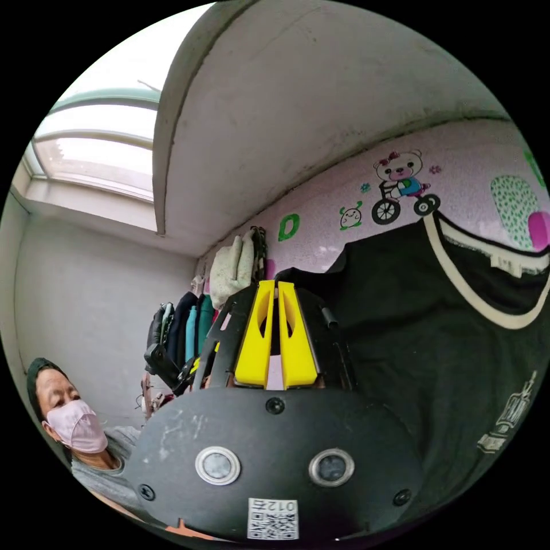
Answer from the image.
Find the depth of point (176, 262). Measure in metres.
1.72 meters
Relative to the camera, is point (148, 240) farther off than point (353, 282)? True or false?
True
please estimate depth for point (179, 238)
Measure in metres.
1.22 meters
Please tell me the depth of point (252, 243) as seen from the camera. Measure in metres.
0.54 meters
Along the viewing direction, how far away is point (144, 315)? Measure in metres.
1.44 meters
